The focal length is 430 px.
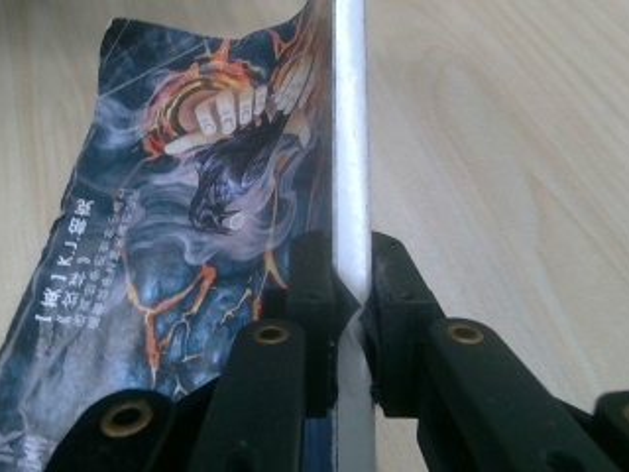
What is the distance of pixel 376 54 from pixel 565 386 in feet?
0.560

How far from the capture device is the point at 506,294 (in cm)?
16.8

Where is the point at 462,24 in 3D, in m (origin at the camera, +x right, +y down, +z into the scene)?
(0.076, -0.109, 0.221)

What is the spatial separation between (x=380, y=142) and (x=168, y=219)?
0.103 meters

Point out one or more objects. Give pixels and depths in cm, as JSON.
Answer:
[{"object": "book", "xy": [179, 227], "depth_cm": 18.6}]

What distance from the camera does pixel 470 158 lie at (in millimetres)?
192

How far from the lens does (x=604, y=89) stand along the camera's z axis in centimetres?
19.8

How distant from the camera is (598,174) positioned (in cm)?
18.3

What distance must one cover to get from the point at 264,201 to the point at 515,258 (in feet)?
0.344

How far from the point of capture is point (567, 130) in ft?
0.631

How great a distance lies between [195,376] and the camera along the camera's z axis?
162 millimetres

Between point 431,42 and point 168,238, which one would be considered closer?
point 168,238

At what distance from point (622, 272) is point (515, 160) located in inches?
2.38

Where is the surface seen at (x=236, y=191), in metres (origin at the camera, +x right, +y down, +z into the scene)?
(-0.034, -0.020, 0.189)

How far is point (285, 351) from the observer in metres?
0.067

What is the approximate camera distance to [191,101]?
0.216 metres

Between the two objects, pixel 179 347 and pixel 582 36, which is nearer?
pixel 179 347
